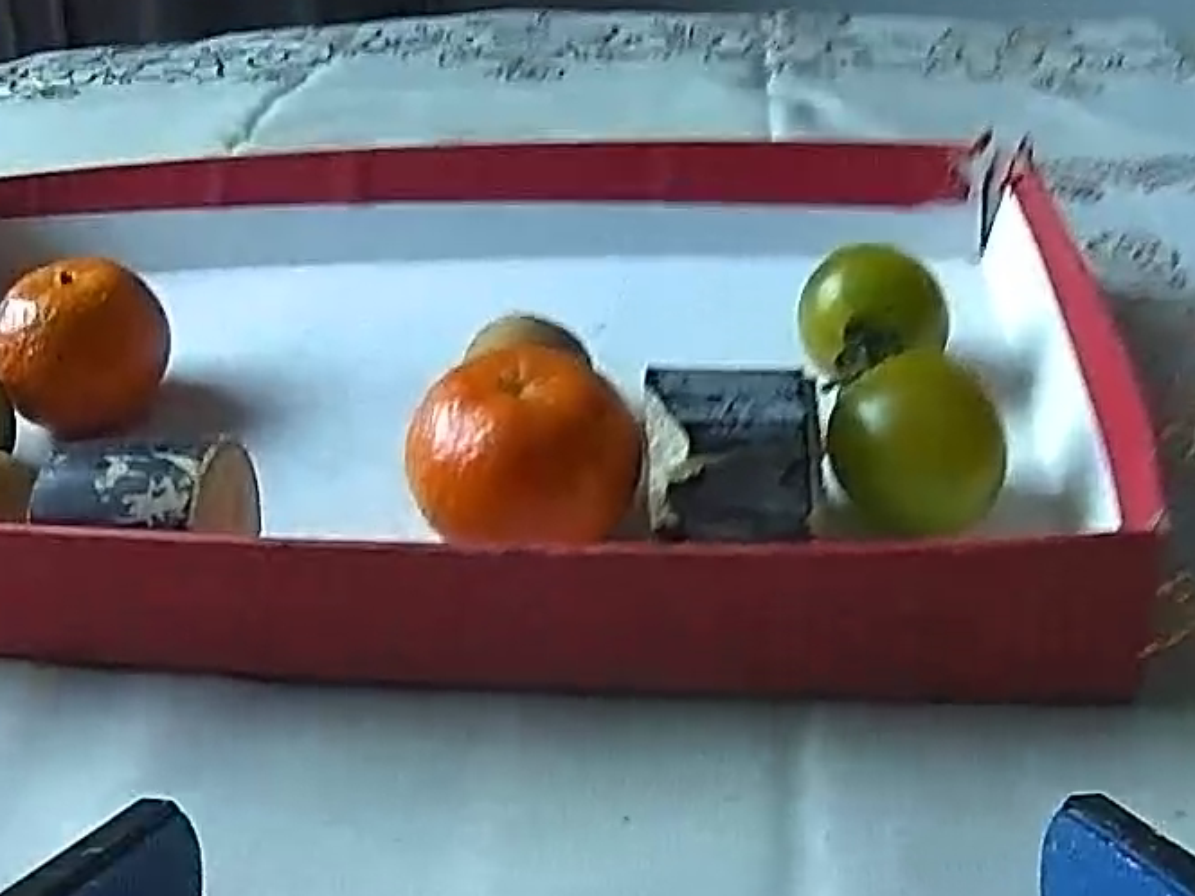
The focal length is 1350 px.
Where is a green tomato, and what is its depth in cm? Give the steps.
Pixel: (909, 434)
Endpoints: (841, 486), (996, 409)
Span in pixels = √((996 − 841)² + (486 − 409)²) = 173 px
Physical span ≈ 3.3 cm
Depth = focal length × physical span ÷ span in pixels = 1350 × 3.3 ÷ 173 = 25.8 cm
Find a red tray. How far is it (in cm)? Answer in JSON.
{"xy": [321, 286], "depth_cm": 36.9}
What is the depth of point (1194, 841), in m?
0.192
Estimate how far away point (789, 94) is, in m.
0.529
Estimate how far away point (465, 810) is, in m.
0.206
